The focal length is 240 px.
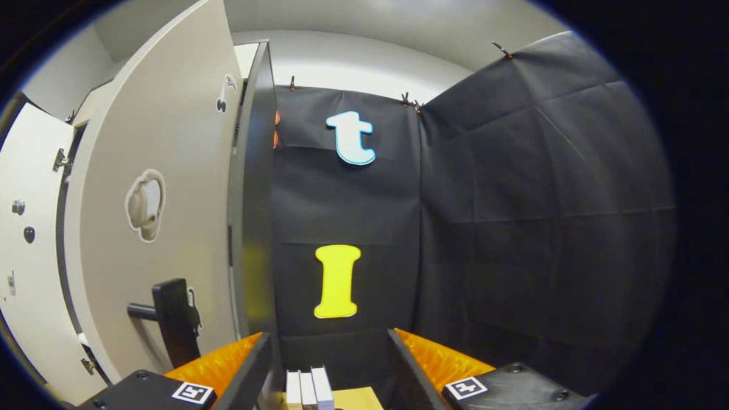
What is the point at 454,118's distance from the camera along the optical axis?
806 mm

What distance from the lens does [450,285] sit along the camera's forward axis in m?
0.745

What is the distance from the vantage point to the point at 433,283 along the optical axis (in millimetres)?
815

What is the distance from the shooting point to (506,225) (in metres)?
0.589

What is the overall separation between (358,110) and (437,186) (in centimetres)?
48.5

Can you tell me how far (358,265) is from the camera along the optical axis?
79.1 centimetres

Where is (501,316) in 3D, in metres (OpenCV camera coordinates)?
(0.427, 0.348, 0.531)

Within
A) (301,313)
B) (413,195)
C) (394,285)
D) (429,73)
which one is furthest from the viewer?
(429,73)

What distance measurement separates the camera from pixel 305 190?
77.6 centimetres

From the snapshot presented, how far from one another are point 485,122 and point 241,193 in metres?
0.762

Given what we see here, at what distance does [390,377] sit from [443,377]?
41.00 inches

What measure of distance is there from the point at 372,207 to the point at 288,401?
0.733m

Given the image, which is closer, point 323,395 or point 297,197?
point 323,395

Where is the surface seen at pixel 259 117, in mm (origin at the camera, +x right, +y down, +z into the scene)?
(-187, -193, 382)

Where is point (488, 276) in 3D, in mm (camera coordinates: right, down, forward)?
(390, 229, 616)

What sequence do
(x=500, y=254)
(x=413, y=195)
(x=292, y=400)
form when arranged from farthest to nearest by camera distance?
(x=413, y=195) → (x=500, y=254) → (x=292, y=400)

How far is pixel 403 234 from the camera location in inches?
34.91

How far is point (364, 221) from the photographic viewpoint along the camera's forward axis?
0.832 meters

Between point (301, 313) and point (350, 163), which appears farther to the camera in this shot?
point (350, 163)

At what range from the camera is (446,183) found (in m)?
0.829

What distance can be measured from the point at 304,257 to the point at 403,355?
2.192 ft

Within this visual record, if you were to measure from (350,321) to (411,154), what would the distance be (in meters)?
0.788

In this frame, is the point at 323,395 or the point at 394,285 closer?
the point at 323,395
